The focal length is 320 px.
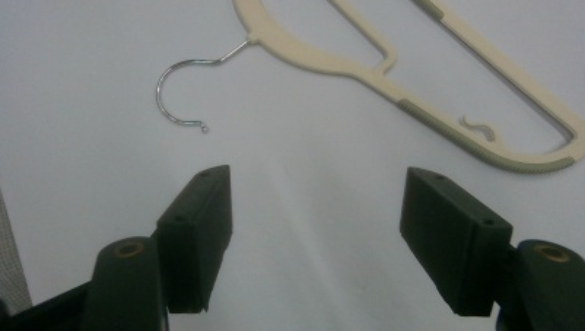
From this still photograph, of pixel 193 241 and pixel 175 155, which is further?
pixel 175 155

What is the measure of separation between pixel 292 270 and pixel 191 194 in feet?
0.389

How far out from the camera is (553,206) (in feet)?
0.678

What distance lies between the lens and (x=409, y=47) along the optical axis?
0.231 meters

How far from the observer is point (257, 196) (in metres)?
0.194

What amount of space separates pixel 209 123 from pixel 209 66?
0.138ft

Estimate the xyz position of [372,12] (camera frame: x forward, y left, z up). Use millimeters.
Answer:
(237, -60, 115)

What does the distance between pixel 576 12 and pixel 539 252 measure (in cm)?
28.8

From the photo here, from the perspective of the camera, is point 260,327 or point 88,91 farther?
point 88,91

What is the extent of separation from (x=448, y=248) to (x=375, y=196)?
122 mm

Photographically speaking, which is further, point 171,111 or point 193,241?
point 171,111

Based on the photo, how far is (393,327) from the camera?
179mm

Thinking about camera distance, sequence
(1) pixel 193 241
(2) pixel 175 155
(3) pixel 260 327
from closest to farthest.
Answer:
(1) pixel 193 241 → (3) pixel 260 327 → (2) pixel 175 155

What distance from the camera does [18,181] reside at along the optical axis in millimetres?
187

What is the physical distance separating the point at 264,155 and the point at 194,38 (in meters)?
0.099

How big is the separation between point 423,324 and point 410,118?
128mm

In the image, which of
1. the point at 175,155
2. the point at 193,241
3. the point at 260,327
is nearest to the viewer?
the point at 193,241

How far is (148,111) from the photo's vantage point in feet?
0.669

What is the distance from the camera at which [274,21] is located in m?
0.227

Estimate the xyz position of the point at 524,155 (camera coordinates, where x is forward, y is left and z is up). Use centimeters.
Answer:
(20.9, -15.3, 0.7)

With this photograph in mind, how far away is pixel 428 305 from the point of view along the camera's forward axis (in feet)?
0.603

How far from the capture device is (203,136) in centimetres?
20.2

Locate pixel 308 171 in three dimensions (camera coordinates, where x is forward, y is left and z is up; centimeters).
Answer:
(20.0, -1.0, -0.4)
